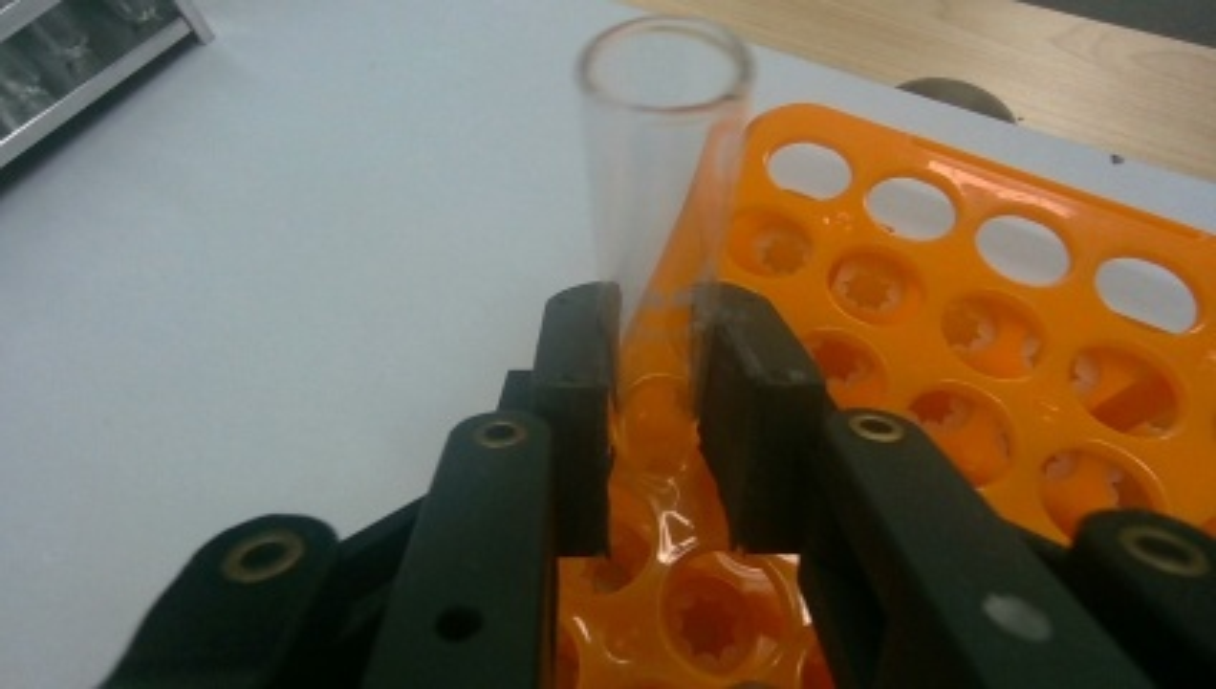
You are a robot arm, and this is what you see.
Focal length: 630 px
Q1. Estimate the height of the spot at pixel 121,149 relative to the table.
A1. 0.0 centimetres

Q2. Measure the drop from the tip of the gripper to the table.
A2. 5.0 centimetres

